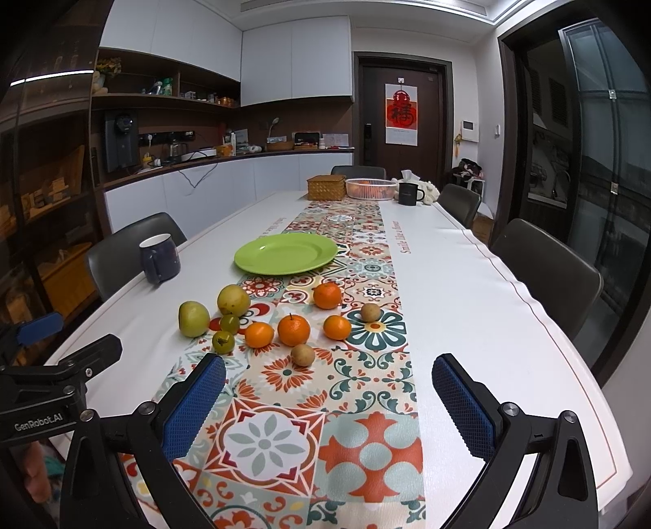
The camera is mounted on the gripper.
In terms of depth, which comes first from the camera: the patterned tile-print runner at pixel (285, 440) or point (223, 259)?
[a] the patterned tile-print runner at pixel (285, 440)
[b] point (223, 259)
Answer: [a]
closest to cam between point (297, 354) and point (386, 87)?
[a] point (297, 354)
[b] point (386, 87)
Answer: [a]
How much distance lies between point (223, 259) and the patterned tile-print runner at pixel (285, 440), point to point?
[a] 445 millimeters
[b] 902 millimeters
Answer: [a]
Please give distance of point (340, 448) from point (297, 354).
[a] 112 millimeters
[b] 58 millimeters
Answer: [a]
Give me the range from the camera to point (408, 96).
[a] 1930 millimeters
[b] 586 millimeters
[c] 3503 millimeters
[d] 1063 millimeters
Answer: [a]
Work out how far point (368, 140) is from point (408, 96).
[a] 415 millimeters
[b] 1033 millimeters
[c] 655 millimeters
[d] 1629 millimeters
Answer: [c]
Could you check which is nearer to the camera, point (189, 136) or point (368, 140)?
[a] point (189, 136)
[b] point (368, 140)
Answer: [a]
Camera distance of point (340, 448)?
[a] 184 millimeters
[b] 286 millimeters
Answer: [a]
